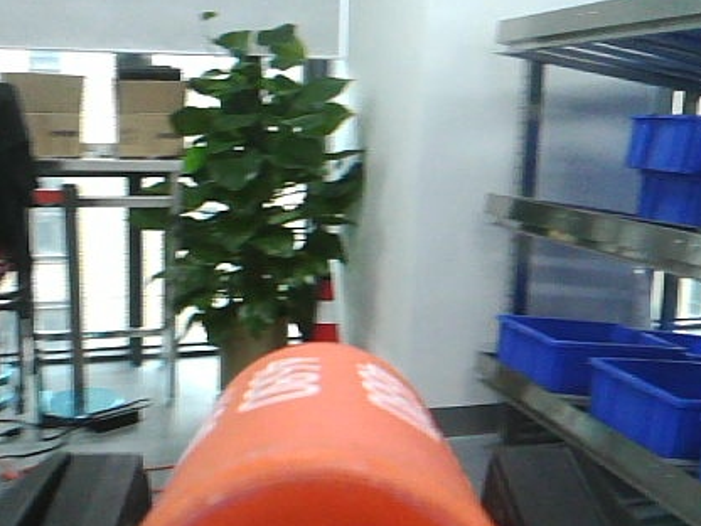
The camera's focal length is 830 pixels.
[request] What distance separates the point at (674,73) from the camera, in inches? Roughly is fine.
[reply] Around 96 inches
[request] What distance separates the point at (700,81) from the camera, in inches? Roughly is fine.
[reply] Around 99 inches
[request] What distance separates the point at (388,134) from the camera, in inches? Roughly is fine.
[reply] Around 108 inches
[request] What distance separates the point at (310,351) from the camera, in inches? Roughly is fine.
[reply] Around 6 inches
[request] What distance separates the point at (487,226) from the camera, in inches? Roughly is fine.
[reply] Around 104 inches
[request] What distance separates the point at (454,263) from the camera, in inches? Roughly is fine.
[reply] Around 103 inches
